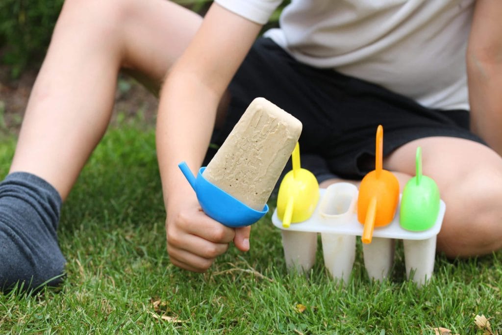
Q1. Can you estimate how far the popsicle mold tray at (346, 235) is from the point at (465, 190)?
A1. ~14.1 centimeters

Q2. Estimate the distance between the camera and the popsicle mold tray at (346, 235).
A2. ~93.3 centimeters

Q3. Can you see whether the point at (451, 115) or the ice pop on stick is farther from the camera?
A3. the point at (451, 115)

